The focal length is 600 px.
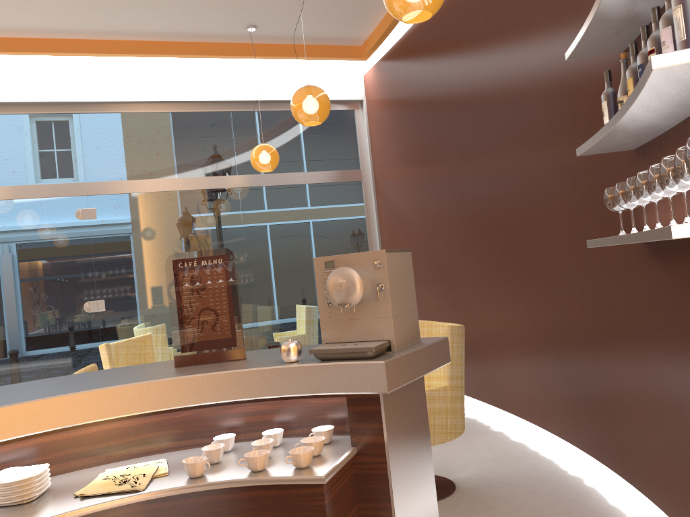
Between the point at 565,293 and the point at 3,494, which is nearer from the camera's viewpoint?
the point at 3,494

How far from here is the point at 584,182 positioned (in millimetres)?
3362

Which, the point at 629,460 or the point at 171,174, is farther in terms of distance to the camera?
the point at 171,174

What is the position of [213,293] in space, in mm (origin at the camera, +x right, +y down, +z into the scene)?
(-482, 130, 2196)

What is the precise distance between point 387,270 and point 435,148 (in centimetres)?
407

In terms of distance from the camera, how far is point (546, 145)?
3852 millimetres

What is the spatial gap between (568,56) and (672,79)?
120 centimetres

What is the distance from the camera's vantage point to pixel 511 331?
4697 millimetres

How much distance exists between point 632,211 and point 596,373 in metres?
1.36

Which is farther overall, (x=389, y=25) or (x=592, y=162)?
(x=389, y=25)

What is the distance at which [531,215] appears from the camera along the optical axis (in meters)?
4.19

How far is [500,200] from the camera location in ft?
15.3

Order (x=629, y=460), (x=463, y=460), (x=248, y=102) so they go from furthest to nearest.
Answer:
(x=248, y=102) > (x=463, y=460) > (x=629, y=460)

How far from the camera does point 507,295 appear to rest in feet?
15.5

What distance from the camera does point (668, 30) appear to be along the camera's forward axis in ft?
5.70

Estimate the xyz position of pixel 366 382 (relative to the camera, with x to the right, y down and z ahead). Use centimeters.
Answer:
(7, 38, 183)

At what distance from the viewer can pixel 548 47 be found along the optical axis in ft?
12.0

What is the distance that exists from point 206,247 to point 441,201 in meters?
2.75

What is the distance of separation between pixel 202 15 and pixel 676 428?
17.3ft

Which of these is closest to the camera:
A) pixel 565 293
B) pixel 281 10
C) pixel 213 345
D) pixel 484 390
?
pixel 213 345

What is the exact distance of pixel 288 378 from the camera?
192 centimetres

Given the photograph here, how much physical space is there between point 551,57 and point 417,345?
7.90ft

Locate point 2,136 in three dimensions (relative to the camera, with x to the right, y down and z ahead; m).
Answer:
(-3.57, -1.27, 6.22)
